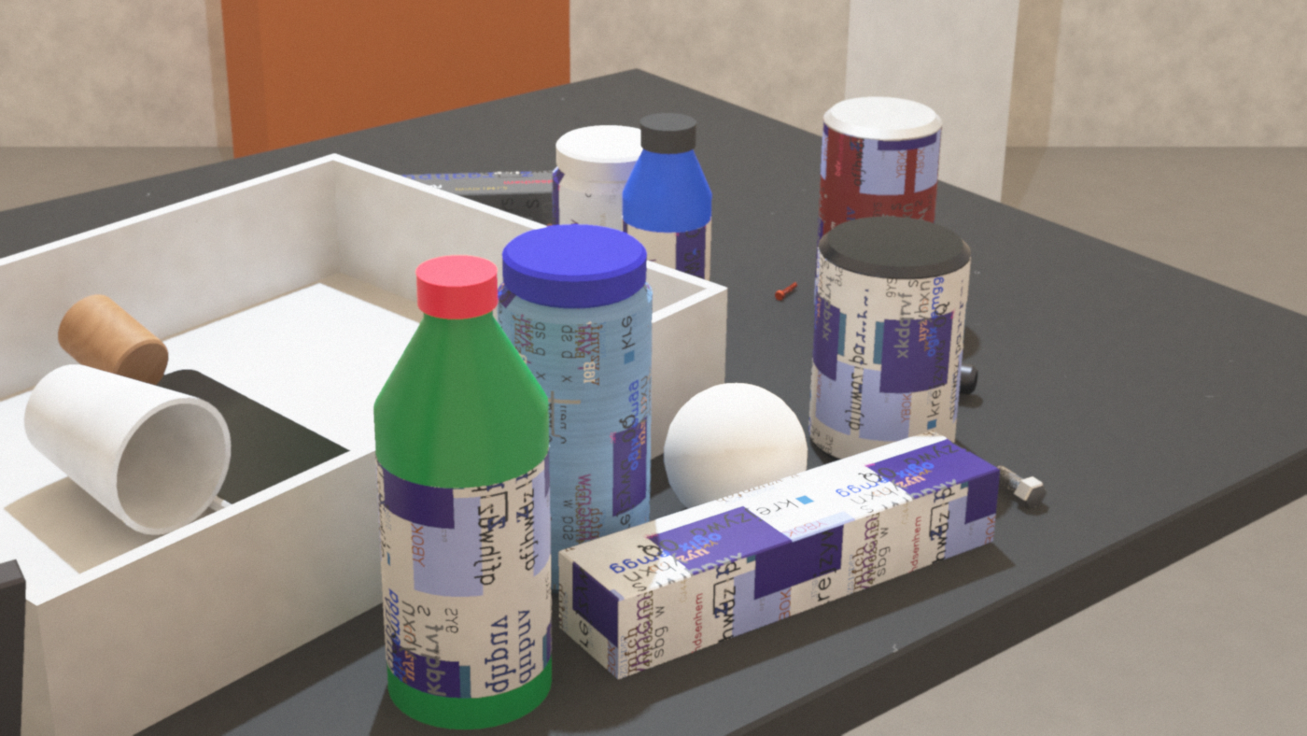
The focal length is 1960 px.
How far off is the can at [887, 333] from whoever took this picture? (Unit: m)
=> 0.94m
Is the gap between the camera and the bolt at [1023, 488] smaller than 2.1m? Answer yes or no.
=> yes
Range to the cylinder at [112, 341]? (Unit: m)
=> 0.99m
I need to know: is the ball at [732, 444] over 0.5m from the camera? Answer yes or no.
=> yes
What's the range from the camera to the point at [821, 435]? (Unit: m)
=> 0.98m
